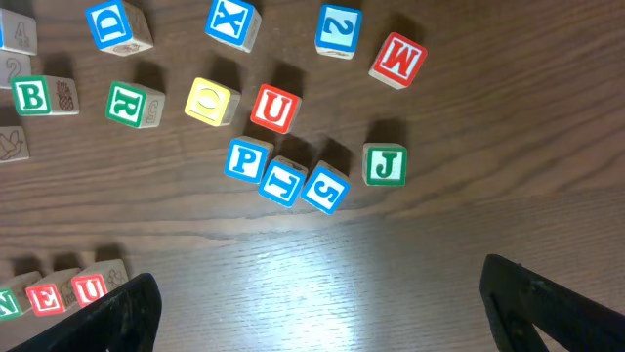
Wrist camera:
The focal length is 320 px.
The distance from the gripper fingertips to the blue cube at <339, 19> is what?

197 millimeters

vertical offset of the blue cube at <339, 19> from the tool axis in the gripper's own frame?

up: 78 millimeters

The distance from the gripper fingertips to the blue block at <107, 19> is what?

256 millimeters

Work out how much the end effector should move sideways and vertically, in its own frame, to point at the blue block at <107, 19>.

left: 153 millimeters; up: 79 millimeters

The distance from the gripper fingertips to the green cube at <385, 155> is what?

165 millimeters

